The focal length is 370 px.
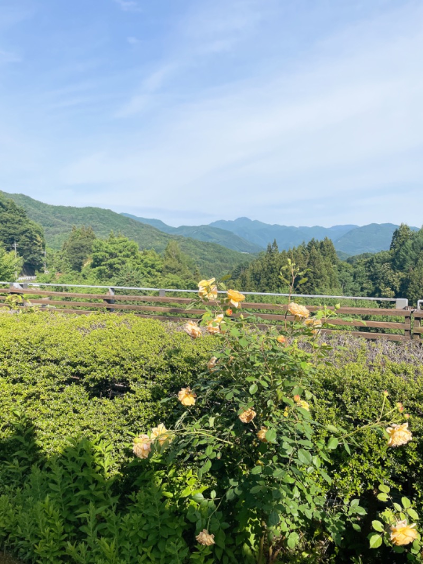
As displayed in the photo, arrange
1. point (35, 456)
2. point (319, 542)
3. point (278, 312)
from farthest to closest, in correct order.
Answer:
point (278, 312) > point (35, 456) > point (319, 542)

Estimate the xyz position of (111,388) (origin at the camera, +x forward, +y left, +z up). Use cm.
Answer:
(275, 74, -79)

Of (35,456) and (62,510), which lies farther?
(35,456)

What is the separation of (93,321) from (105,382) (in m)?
0.89

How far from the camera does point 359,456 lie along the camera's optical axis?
1.87m

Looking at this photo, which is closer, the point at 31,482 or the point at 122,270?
the point at 31,482

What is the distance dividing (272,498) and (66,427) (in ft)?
5.77

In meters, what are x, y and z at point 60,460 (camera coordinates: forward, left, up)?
(2.36, 0.96, -1.14)

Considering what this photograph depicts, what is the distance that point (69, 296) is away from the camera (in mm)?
7645

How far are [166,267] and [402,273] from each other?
31892 mm

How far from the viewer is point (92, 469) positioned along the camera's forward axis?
91.2 inches

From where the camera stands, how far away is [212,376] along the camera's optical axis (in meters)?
2.03

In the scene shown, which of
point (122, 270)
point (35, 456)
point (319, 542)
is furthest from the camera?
point (122, 270)

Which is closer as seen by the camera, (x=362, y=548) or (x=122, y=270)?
(x=362, y=548)

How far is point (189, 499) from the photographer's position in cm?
200

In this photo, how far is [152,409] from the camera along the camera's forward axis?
2434 mm

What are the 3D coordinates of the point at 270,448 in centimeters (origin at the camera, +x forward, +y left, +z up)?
(171, -27, -77)

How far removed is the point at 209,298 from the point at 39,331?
189cm

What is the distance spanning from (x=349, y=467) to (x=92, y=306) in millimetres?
6845

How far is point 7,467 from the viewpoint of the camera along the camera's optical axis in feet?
8.49

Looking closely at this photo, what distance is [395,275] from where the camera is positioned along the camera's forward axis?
161 ft

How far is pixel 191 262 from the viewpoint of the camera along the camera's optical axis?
6700 cm

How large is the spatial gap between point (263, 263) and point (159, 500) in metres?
39.8
